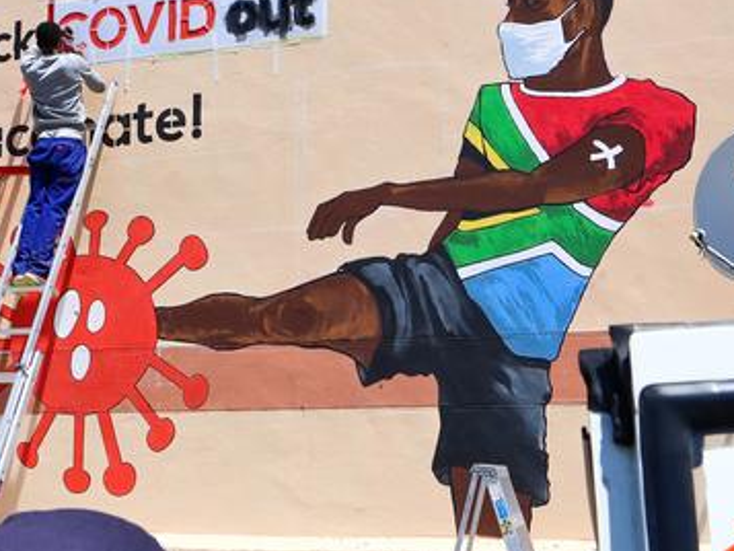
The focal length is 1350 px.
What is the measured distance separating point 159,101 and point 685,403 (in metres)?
8.07

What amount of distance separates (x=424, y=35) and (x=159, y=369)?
2.72 metres

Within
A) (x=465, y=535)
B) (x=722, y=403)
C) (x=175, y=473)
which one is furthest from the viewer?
(x=175, y=473)

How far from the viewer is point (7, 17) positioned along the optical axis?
9.74 meters

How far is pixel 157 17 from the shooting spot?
9.32 metres

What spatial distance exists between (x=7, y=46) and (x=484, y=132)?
3.62 meters

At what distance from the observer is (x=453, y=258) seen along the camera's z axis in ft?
26.6

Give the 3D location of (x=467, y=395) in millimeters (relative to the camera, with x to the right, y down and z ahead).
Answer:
(601, 714, 7980)

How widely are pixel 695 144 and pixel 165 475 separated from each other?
392cm

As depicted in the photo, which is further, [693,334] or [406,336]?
[406,336]

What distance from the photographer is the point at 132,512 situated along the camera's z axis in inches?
347

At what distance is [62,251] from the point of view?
8.99m

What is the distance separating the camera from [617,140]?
310 inches

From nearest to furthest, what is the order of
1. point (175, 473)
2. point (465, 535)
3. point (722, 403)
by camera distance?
point (722, 403) < point (465, 535) < point (175, 473)

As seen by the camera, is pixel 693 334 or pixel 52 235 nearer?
pixel 693 334

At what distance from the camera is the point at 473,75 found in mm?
8281

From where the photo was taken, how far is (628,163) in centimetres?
782

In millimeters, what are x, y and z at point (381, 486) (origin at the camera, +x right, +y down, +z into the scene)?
(91, 1277, 8150)

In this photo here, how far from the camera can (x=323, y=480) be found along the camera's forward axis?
8.32m

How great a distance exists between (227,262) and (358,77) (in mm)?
1446

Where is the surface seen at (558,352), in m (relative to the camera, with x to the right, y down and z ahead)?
(1.11, 0.45, 7.79)

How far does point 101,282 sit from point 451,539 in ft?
9.74
